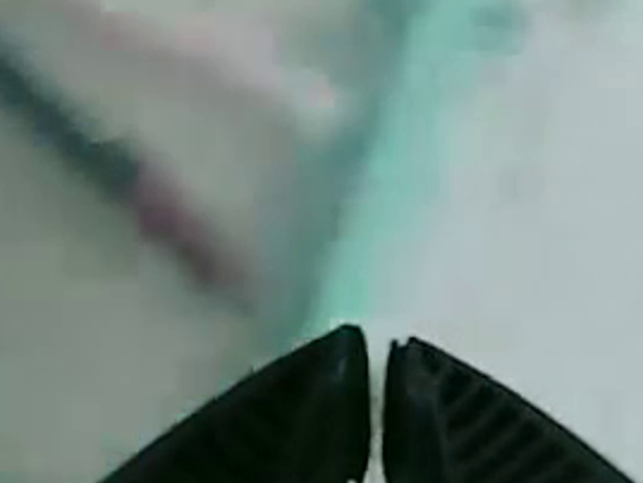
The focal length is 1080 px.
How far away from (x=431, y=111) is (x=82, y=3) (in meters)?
0.070

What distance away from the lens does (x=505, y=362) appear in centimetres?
21.2

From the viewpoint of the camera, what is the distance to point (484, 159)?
0.216m

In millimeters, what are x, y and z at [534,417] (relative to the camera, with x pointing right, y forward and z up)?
(23, 119, -19)

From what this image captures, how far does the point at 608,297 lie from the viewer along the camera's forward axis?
21.7 centimetres

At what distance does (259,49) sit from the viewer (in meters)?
0.211

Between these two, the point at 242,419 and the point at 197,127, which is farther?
the point at 197,127

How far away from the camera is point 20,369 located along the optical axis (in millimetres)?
197

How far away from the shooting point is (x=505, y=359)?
8.34 inches

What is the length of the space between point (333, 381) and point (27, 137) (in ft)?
0.321

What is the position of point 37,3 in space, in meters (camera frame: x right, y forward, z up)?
(-0.053, 0.206, 0.045)

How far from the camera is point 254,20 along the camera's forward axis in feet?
0.696

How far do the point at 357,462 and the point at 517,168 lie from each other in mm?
100

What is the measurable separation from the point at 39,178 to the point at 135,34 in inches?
1.28

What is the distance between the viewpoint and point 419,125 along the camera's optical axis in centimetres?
21.4

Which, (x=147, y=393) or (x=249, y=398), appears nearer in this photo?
(x=249, y=398)

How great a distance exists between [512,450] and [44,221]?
0.115m

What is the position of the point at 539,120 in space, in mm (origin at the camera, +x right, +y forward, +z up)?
(45, 219, 25)

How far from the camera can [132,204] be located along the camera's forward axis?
204mm
